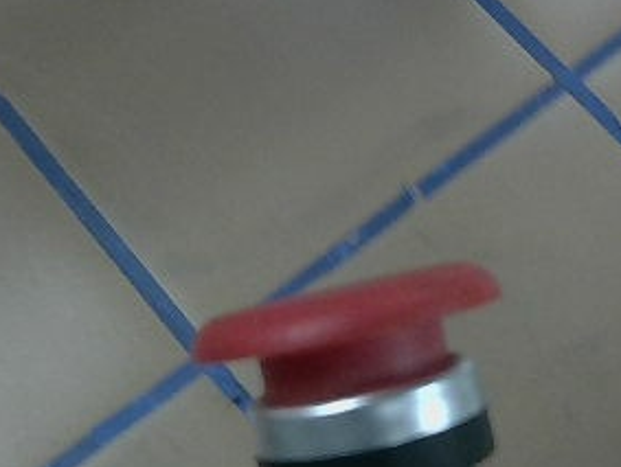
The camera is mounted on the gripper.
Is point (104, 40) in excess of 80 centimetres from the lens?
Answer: No
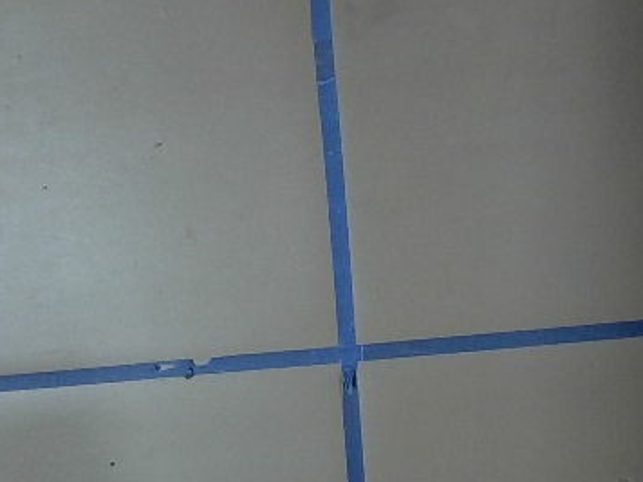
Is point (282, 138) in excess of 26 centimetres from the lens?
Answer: Yes
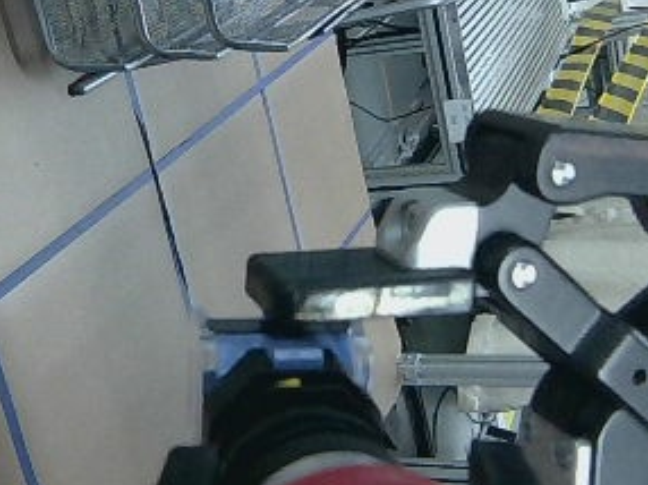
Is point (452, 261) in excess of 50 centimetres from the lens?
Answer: No
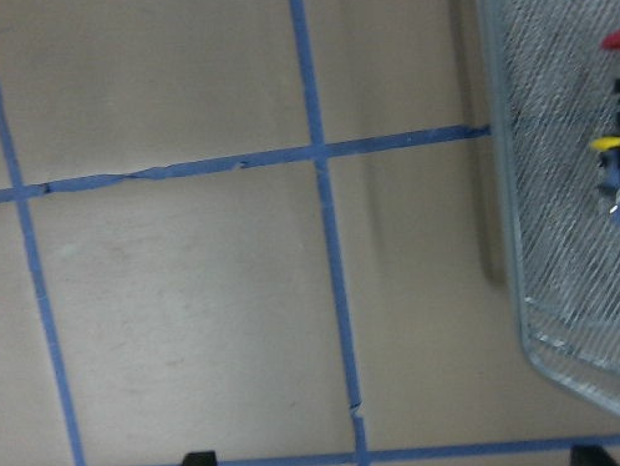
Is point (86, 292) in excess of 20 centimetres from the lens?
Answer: Yes
